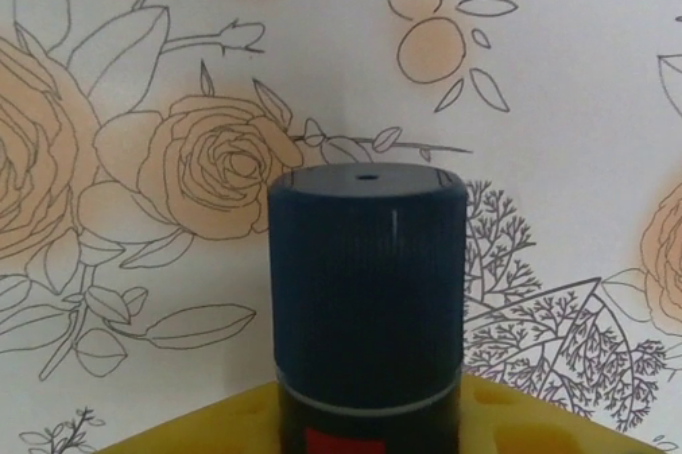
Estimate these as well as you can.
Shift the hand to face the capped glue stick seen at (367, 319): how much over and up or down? Shift it 0.1cm to the left and 3.6cm up.
